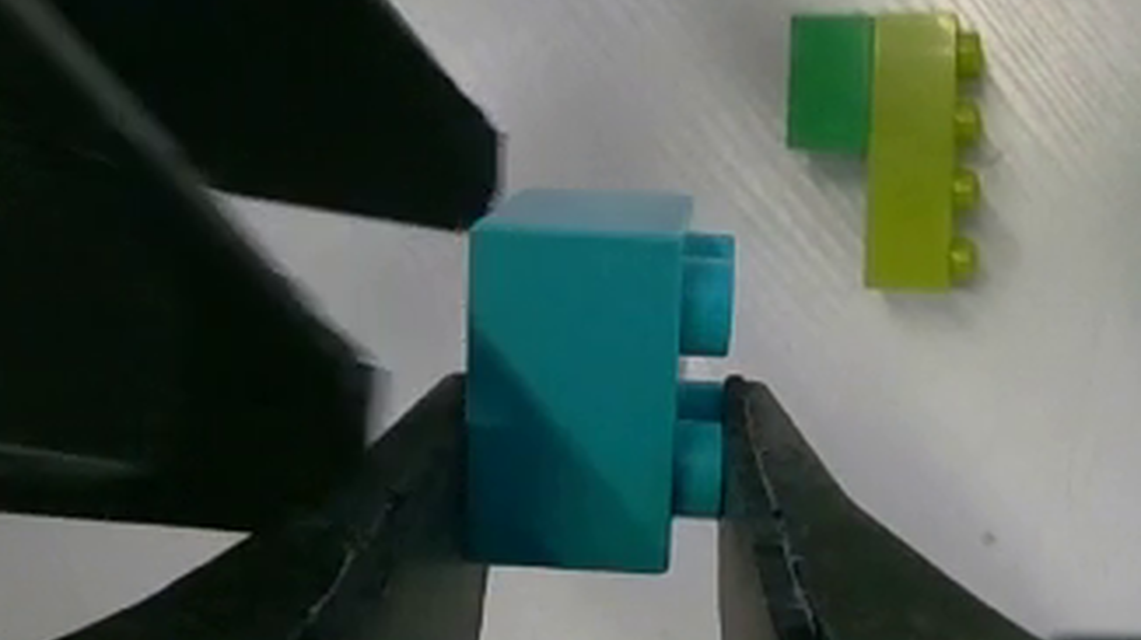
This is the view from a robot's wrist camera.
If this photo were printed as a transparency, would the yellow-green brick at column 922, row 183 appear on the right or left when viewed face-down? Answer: Left
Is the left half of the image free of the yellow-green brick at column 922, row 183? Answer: Yes
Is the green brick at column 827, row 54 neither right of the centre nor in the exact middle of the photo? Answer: No
